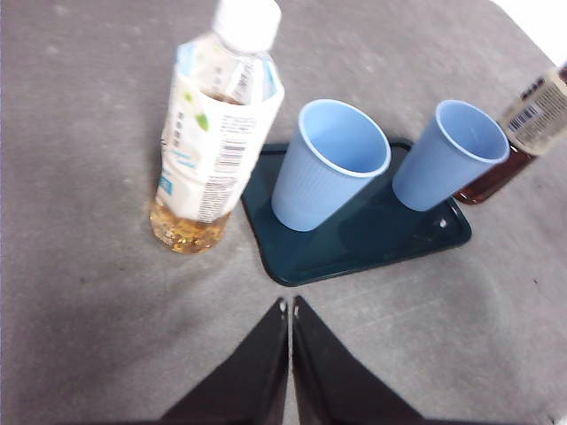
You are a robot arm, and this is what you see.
Poking the blue cup @ x=337, y=150 so it drifts toward the bottle @ x=227, y=88: left or right side, as the camera sees it?

right

In a Ken Burns effect going from the blue cup @ x=337, y=150 to the label @ x=213, y=139, does the view drift left or right?

left

If a robot cleared objects in order of distance from the camera, farthest first, would the blue cup @ x=337, y=150 be cleared before the label @ x=213, y=139?

yes

